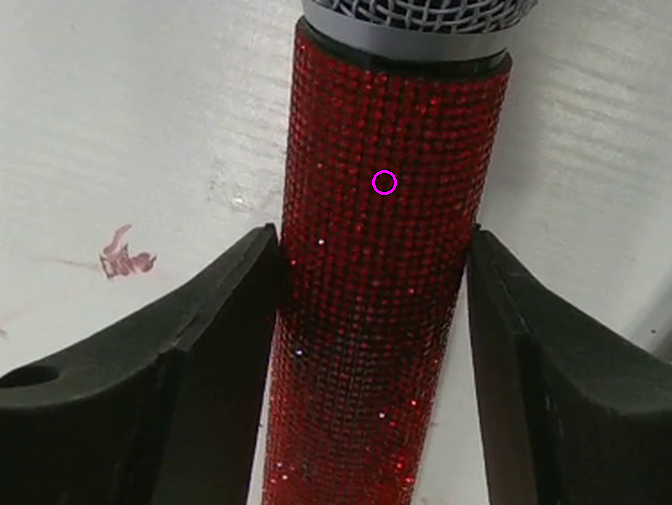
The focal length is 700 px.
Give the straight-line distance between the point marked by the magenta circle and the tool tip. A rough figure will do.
about 0.03 metres
